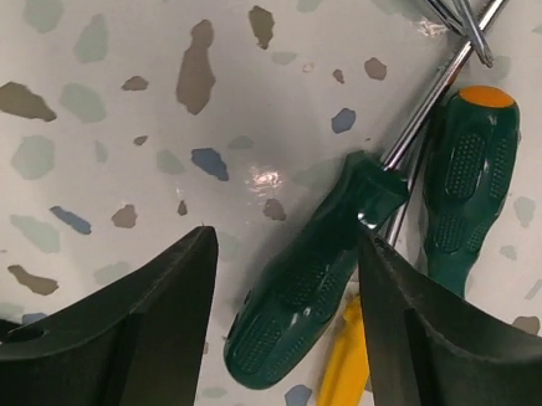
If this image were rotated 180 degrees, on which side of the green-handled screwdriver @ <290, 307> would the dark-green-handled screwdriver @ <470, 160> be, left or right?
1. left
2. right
1. left
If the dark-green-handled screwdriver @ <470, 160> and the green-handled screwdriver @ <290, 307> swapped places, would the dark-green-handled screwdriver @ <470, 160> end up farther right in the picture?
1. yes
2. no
2. no
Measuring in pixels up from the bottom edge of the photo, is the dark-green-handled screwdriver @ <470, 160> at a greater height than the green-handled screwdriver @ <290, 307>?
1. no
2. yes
2. yes
